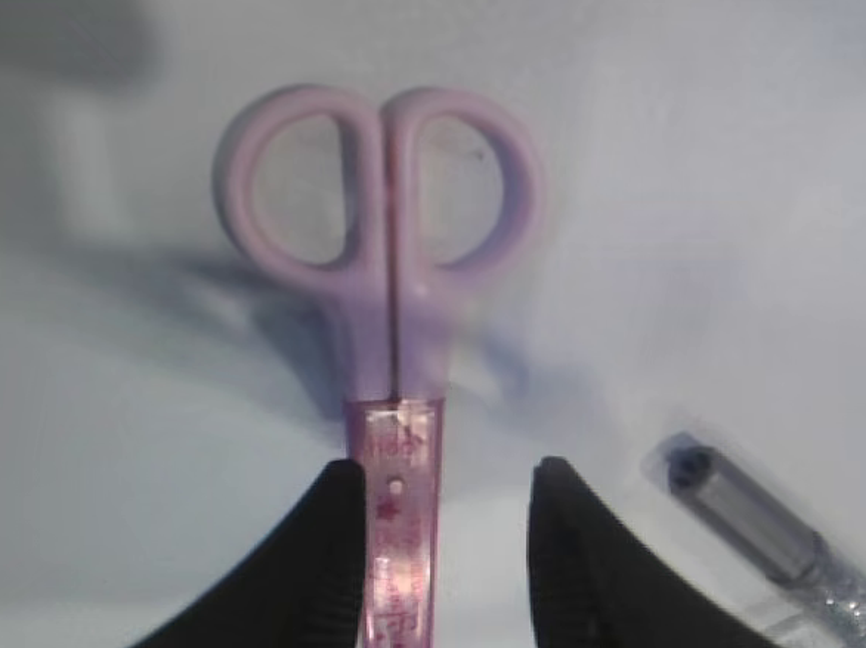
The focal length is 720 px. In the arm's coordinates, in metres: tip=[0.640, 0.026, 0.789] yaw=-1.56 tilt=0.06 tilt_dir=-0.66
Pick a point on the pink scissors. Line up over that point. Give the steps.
Pink scissors: pixel (390, 357)
Going straight down, the gripper lands at: (445, 456)
Offset right in the picture ≈ -0.011 m
Offset up in the picture ≈ 0.019 m
Picture right, in the arm's axes = (cos(yaw), sin(yaw)) = (cos(-1.56), sin(-1.56)) = (0.011, -1.000)
Picture up, in the arm's axes = (-sin(yaw), cos(yaw)) = (1.000, 0.011)
Move = offset right × picture right + offset up × picture up = -0.011 × (0.011, -1.000) + 0.019 × (1.000, 0.011) = (0.019, 0.011) m
New position = tip + move = (0.640, 0.026) + (0.019, 0.011) = (0.659, 0.037) m
Length of the move = √(0.019² + 0.011²) = 0.022 m
Lined up before moving (within 0.02 m)? 0.022 ≥ 0.02, so no
